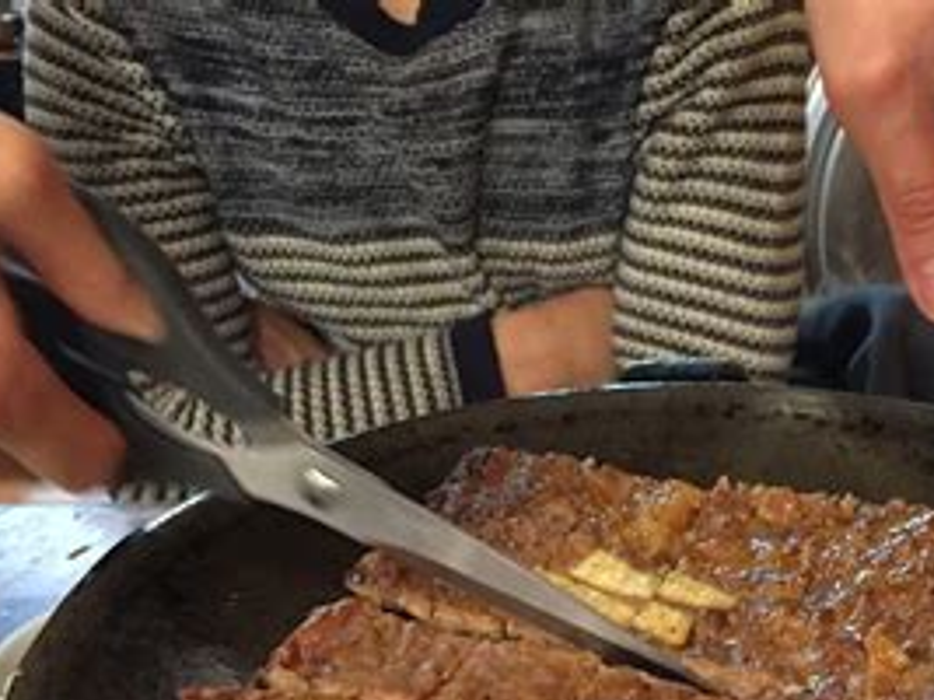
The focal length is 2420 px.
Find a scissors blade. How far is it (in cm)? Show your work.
Location: (435, 547)
Edges: (236, 449), (711, 687)
Size in pixels = √((711 - 236)² + (687 - 449)²) = 531 px
Actual size ≈ 14.4 cm
Depth = focal length · actual size / size in pixels = 2420 · 14.4 / 531 = 65.6 cm
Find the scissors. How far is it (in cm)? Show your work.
Location: (281, 446)
Edges: (1, 264), (701, 684)
Size in pixels = √((701 - 1)² + (684 - 264)²) = 816 px
Actual size ≈ 21.4 cm
Depth = focal length · actual size / size in pixels = 2420 · 21.4 / 816 = 63.5 cm
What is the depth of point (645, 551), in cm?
73.0
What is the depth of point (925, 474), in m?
0.769
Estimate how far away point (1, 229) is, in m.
0.590
